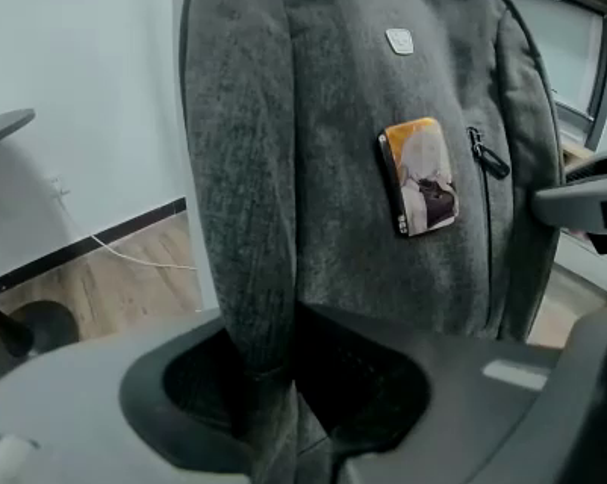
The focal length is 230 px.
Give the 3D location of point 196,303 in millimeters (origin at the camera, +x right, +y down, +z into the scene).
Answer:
(-397, 245, 815)

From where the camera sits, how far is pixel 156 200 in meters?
1.01

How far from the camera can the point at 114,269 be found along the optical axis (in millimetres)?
811

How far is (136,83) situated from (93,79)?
18.3 cm

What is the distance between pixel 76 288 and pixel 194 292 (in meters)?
0.53

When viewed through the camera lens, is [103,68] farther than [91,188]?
No

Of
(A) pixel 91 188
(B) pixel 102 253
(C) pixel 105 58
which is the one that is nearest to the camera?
(C) pixel 105 58

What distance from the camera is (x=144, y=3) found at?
444mm

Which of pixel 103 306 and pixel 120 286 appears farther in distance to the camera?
pixel 120 286

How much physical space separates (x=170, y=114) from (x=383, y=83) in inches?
42.15

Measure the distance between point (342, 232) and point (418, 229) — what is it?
5.7 centimetres

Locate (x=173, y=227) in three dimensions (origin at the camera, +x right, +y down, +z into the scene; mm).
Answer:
(-666, -56, 1064)

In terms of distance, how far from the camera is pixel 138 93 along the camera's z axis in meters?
0.66

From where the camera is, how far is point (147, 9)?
0.47 metres

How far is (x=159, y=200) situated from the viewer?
1029mm

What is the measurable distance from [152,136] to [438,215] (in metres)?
1.12

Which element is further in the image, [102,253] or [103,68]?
[102,253]

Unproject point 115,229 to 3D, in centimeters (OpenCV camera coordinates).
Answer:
(-89.7, -2.6, 89.1)

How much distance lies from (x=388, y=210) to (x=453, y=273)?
0.07 m

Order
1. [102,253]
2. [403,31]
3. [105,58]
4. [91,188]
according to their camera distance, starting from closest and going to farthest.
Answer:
[403,31] → [105,58] → [91,188] → [102,253]

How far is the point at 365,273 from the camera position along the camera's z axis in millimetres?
149

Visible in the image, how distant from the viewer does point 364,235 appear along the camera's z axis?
147 millimetres

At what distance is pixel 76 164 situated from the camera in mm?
612
